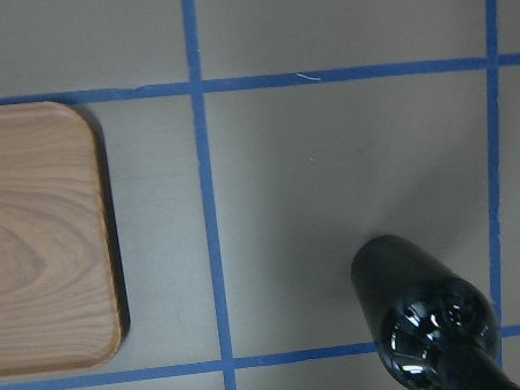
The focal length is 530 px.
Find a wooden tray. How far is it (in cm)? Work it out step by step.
Position in the image: (37, 298)
Edge pixels: (17, 106), (39, 370)
Size in the image = √((39 − 17)² + (370 − 106)²) = 265 px
Physical size ≈ 22.1 cm
Depth = focal length × physical size / size in the image = 530 × 22.1 / 265 = 44.2 cm
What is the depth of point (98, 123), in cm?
42.7
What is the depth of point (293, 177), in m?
0.45
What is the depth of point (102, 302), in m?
0.45
